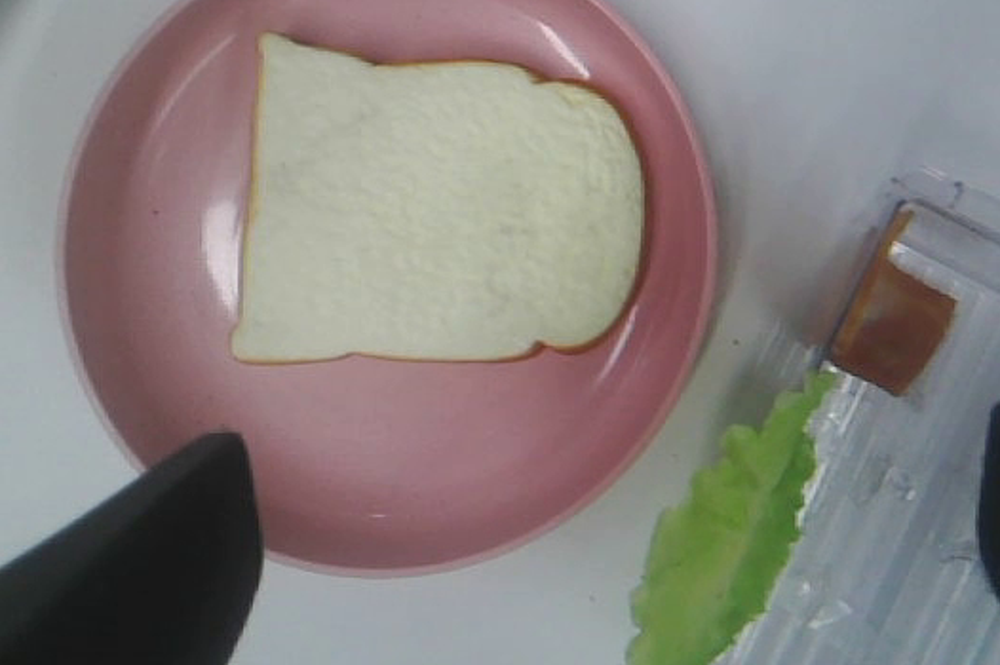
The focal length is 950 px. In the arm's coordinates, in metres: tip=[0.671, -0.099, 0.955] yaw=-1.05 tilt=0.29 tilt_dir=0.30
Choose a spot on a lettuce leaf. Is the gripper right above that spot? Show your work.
Lettuce leaf: pixel (721, 546)
Going straight down, the gripper lands at: (553, 283)
Gap right in the picture ~ 0.047 m
Gap up in the picture ~ -0.069 m
Picture right, in the arm's axes = (cos(yaw), sin(yaw)) = (cos(-1.05), sin(-1.05)) = (0.498, -0.867)
Picture up, in the arm's axes = (-sin(yaw), cos(yaw)) = (0.867, 0.498)
Move = gap right * picture right + gap up * picture up = 0.047 * (0.498, -0.867) + (-0.069) * (0.867, 0.498) = (-0.036, -0.075) m
New position = tip + move = (0.671, -0.099) + (-0.036, -0.075) = (0.635, -0.174) m
Length of the move = sqrt((-0.036)**2 + (-0.075)**2) = 0.083 m
Lined up (within 0.02 m)? 0.083 >= 0.02, so no
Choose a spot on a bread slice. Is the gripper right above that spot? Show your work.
Bread slice: pixel (445, 209)
Going straight down, the gripper lands at: (553, 283)
Gap right in the picture ~ -0.035 m
Gap up in the picture ~ 0.024 m
Picture right, in the arm's axes = (cos(yaw), sin(yaw)) = (cos(-1.05), sin(-1.05)) = (0.498, -0.867)
Picture up, in the arm's axes = (-sin(yaw), cos(yaw)) = (0.867, 0.498)
Move = gap right * picture right + gap up * picture up = -0.035 * (0.498, -0.867) + 0.024 * (0.867, 0.498) = (0.003, 0.042) m
New position = tip + move = (0.671, -0.099) + (0.003, 0.042) = (0.674, -0.057) m
Length of the move = sqrt(0.003**2 + 0.042**2) = 0.042 m
Lined up (within 0.02 m)? 0.042 >= 0.02, so no
